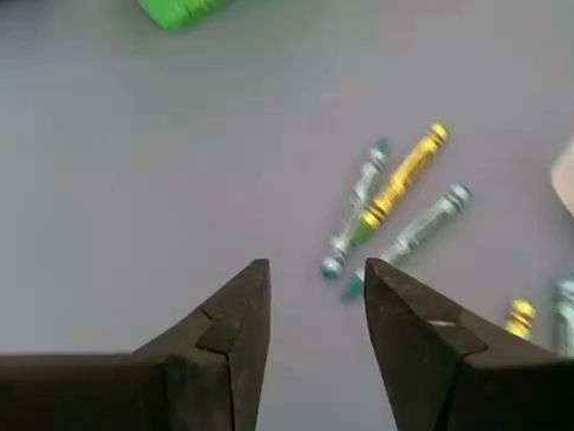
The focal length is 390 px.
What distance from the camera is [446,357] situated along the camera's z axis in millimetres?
65

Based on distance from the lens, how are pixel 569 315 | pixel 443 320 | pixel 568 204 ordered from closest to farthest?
pixel 443 320
pixel 569 315
pixel 568 204

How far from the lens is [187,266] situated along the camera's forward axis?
216 millimetres

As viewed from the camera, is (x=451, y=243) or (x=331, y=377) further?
(x=451, y=243)

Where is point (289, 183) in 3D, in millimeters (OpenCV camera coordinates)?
(2, -19, 232)

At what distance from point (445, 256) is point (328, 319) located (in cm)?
7.0

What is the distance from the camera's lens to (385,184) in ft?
0.741

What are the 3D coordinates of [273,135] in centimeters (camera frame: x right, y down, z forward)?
(-0.9, -5.0, 24.7)

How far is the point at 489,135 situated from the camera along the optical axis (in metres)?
0.234

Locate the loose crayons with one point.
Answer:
[392, 188]

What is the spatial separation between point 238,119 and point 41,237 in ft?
0.462

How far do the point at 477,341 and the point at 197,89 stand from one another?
0.250 meters

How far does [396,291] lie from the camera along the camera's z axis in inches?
3.30

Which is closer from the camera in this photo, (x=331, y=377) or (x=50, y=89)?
(x=331, y=377)

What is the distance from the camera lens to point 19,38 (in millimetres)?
309

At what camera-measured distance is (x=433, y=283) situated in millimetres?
200

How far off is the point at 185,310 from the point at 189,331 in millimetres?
147

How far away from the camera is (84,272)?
0.720 ft
